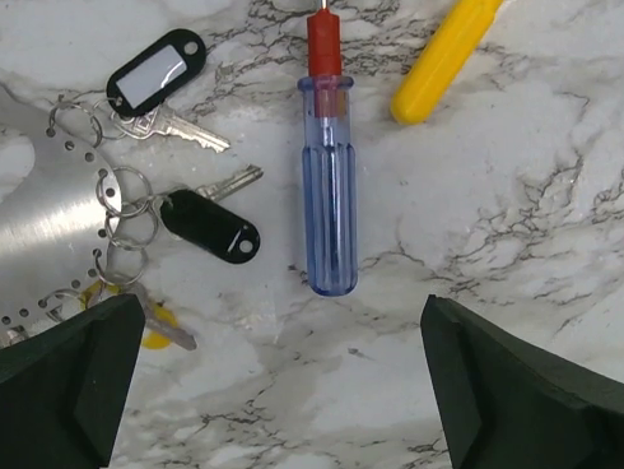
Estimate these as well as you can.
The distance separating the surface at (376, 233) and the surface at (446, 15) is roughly 10.2 cm.
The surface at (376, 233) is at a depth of 24.1 cm.
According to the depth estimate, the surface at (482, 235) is 24.4 cm from the camera.
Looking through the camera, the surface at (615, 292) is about 25.5 cm away.
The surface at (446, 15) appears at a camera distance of 22.3 cm.
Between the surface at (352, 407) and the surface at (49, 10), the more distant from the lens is the surface at (352, 407).
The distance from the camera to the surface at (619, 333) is 25.9 cm.
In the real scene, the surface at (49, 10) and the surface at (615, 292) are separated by 29.9 cm, point to point.
